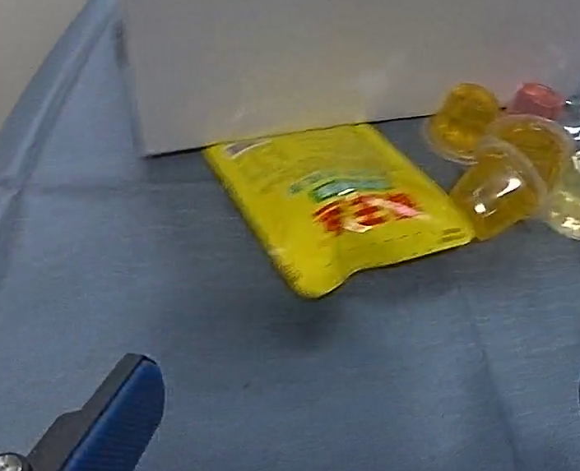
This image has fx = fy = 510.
Query: Next, the distance between pixel (35, 297) and pixel (150, 262). (in centimetres) Reply in plain English.
Result: They're about 5.4 cm apart.
Query: Next, the distance between pixel (359, 426) and pixel (167, 172). (in centimetres) Reply in plain English.
Result: They're about 15.1 cm apart.
Query: Next, the distance between pixel (324, 12) and pixel (387, 303). (in centimetres) Reply in plain English.
Result: They're about 13.1 cm apart.
Query: Note to self: check how much farther pixel (167, 172) is from the camera than pixel (324, 12). (in centimetres) Reply in plain English.
Result: By about 3.3 cm.
Query: Is pixel (387, 303) in front of pixel (1, 5), as seen from the camera? (yes/no)
Result: Yes.
Query: Let me know how far beyond pixel (359, 426) pixel (150, 262) sits along the viewing direction. (in centimetres) Reply in plain English.
Result: Looks like 4.4 cm.
Query: what is distance of pixel (35, 297) to the camera
(in centimetres) Reply in plain English.
Result: It's 19.5 cm away.
